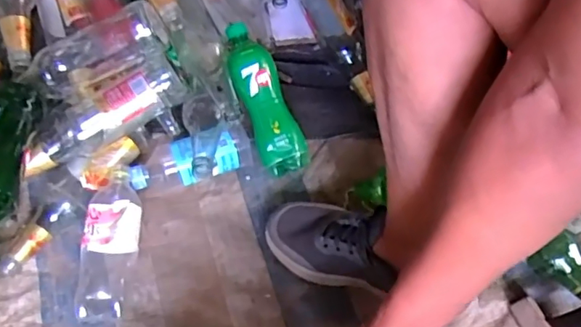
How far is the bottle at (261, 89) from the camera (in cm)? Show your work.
Endpoints: (234, 21), (292, 170)
True size ≈ 22.7 cm
Size in the image = √((292 - 234)² + (170 - 21)²) = 160 px
Focal length ≈ 520 px
Depth = focal length × true size / size in the image = 520 × 22.7 / 160 = 73.8 cm
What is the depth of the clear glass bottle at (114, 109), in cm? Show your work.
Endpoints: (26, 168), (184, 85)
True size ≈ 23.7 cm
Size in the image = √((184 - 26)² + (168 - 85)²) = 178 px
Depth = focal length × true size / size in the image = 520 × 23.7 / 178 = 69.2 cm
